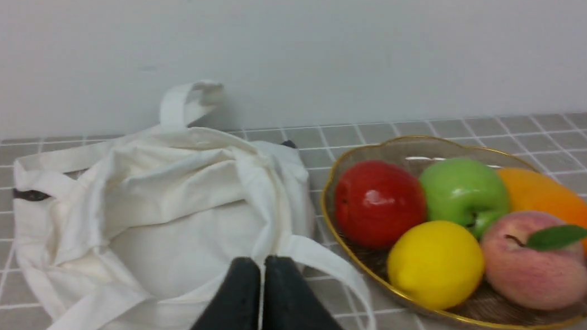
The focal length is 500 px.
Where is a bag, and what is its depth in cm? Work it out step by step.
Pixel: (171, 200)
Edge pixels: (16, 253), (307, 192)
Size in pixels = √((307 − 16)² + (253 − 192)²) = 297 px
Physical size ≈ 25.6 cm
Depth = focal length × physical size / size in pixels = 500 × 25.6 / 297 = 43.1 cm
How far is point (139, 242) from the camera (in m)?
0.47
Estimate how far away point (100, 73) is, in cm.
56.1
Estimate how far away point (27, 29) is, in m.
0.52
